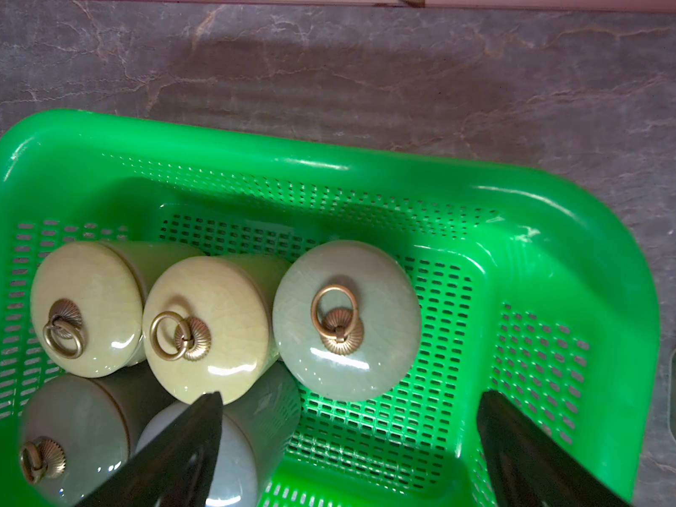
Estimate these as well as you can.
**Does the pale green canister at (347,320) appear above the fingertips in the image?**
yes

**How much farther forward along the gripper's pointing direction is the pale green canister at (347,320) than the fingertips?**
0.050 m

